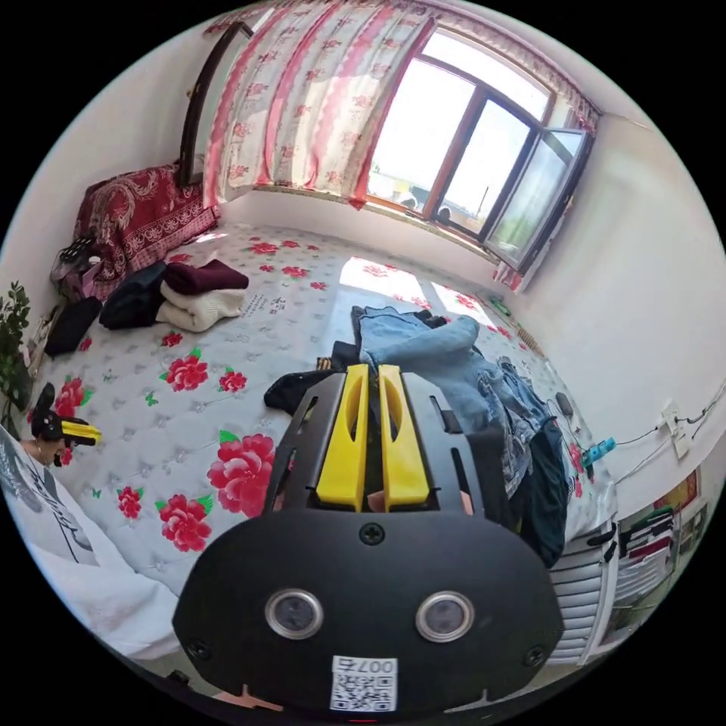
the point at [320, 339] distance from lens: 78 cm
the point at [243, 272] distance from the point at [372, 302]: 71 cm
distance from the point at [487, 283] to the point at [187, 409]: 242 cm
